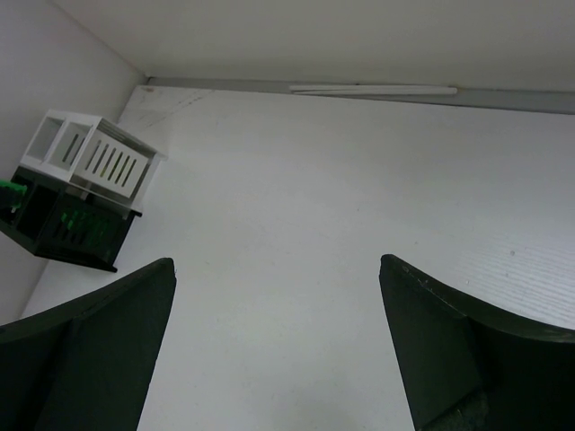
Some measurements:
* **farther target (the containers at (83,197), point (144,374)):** containers at (83,197)
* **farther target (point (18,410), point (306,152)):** point (306,152)
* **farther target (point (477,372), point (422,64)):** point (422,64)
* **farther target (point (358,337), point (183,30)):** point (183,30)
